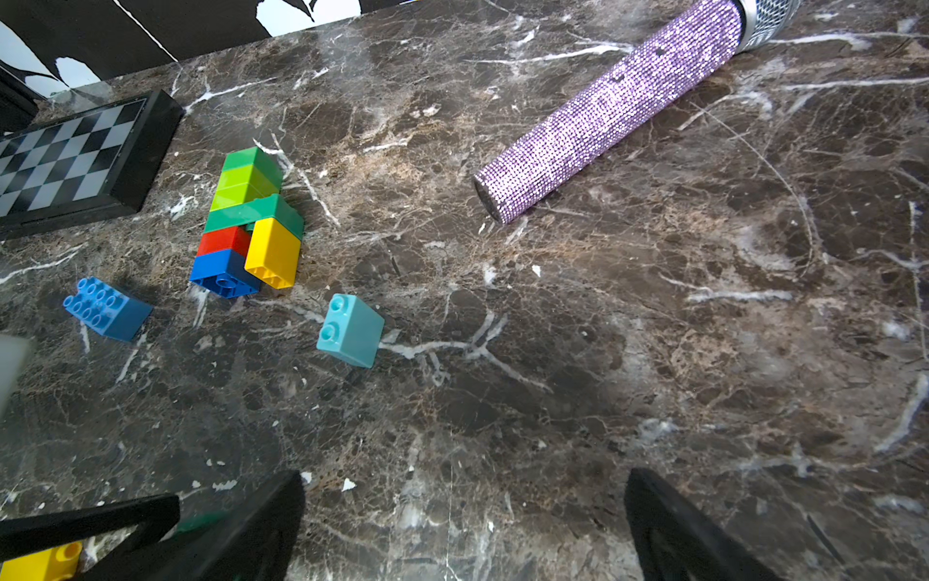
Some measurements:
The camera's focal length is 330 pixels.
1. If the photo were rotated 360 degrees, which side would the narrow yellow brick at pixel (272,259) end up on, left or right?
Left
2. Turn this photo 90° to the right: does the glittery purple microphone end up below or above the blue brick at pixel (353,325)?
Below
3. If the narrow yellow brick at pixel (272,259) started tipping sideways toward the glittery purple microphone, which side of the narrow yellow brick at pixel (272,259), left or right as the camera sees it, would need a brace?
Right
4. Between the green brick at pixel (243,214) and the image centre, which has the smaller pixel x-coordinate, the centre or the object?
The object
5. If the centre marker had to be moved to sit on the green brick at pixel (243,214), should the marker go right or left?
Left
